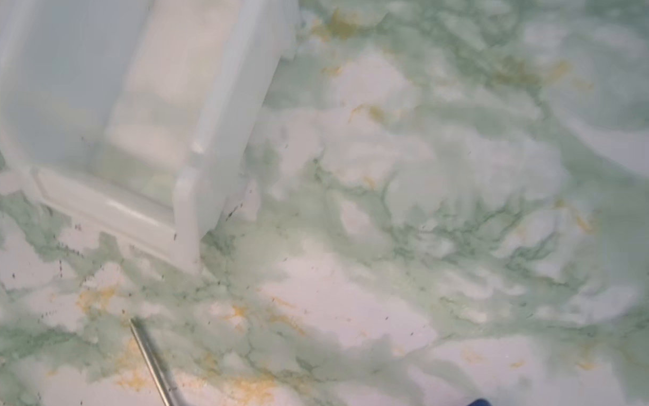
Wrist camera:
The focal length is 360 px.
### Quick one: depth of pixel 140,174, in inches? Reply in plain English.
Pixel 140,174 sits about 9.3 inches away.

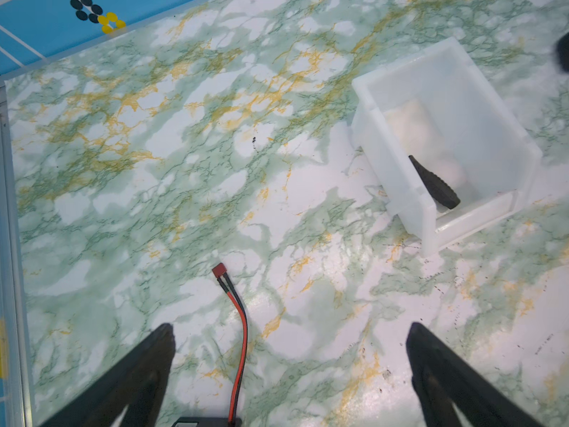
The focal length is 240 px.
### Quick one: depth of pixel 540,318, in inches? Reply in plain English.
Pixel 540,318 sits about 10.1 inches away.

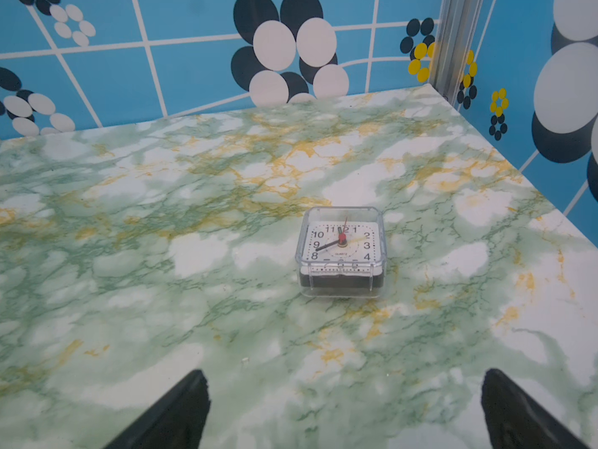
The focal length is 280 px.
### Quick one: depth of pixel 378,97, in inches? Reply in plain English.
Pixel 378,97 sits about 15.2 inches away.

